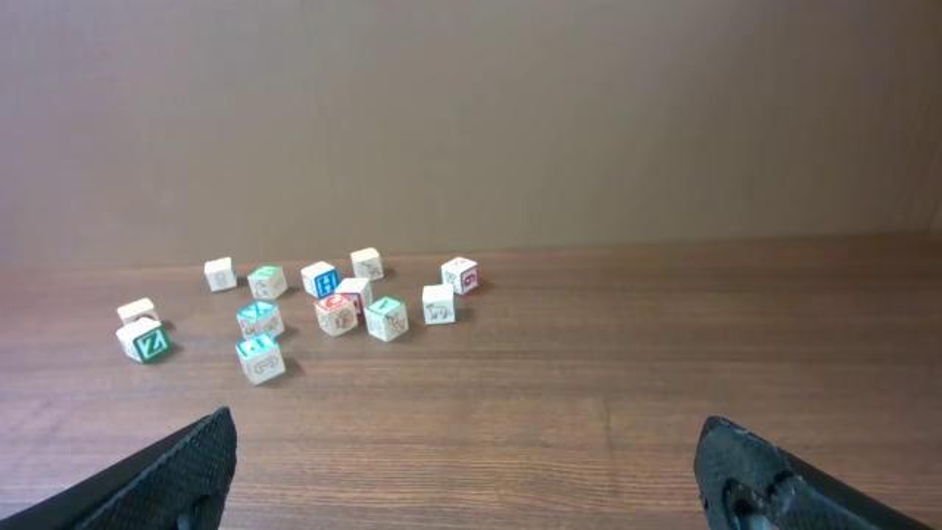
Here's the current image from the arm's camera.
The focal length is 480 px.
From the jaws, how far left or right is the white cube at pixel column 259, row 352, in centimeters? A rough figure will do. Say it as you would aloud. left by eighteen centimetres
How far in front of the tool tip does the white cube at pixel column 259, row 352 sit along the gripper's axis, ignoring sideways offset, in centimeters? A rough figure will do. Say it as you would aloud. twenty-seven centimetres
